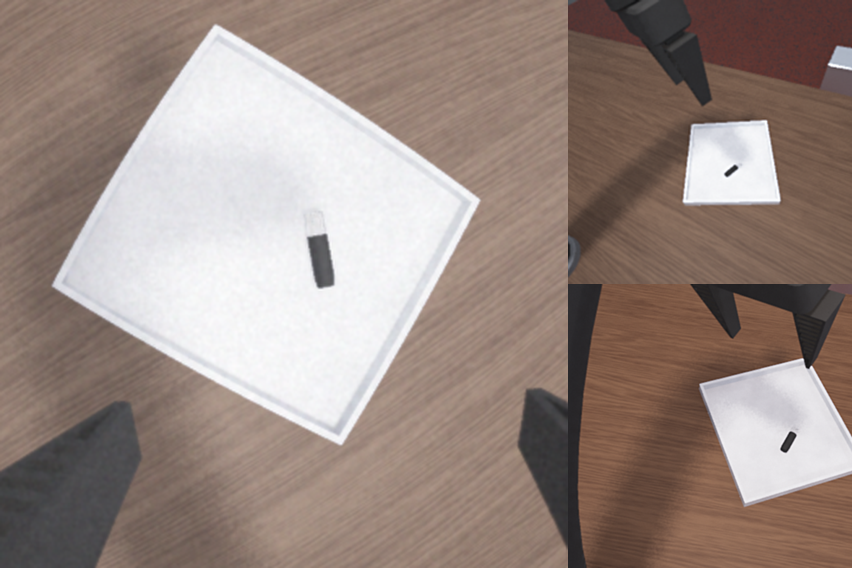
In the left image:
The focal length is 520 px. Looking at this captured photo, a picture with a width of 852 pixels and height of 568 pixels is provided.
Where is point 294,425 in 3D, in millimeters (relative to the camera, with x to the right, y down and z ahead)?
(7, 100, 355)

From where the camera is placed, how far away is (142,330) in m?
0.32

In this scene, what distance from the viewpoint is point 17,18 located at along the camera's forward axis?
0.30 metres

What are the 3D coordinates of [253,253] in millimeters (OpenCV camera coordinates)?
(-20, -20, 338)

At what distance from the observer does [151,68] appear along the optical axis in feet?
1.05

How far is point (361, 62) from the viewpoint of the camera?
34.2 cm

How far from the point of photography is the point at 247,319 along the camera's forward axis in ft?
1.12

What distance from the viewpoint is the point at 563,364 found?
15.32 inches

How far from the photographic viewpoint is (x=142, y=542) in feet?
1.13

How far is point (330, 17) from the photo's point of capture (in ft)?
1.10

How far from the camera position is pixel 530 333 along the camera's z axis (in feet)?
1.25
